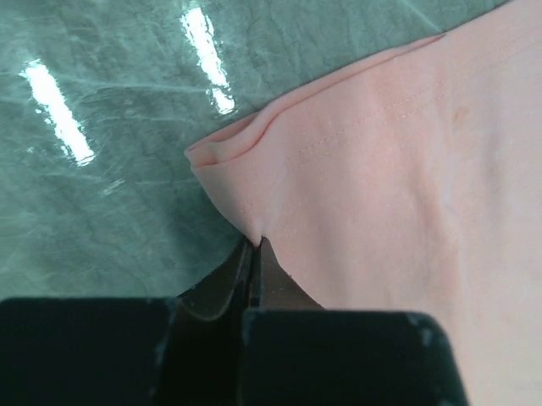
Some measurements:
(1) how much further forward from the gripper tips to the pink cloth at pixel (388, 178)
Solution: about 3.5 cm
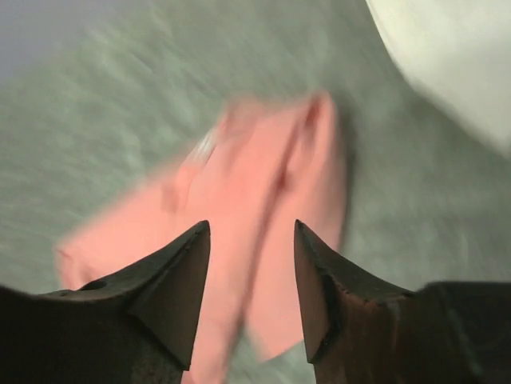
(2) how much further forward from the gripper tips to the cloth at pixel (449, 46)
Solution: about 11.6 cm
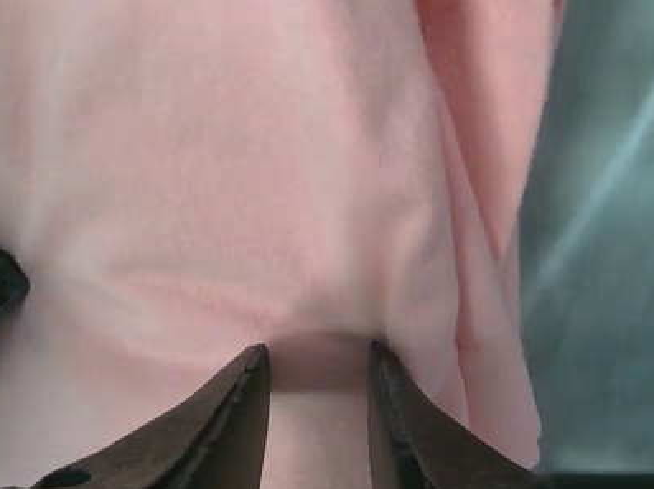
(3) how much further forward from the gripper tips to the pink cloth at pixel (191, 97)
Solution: about 4.0 cm
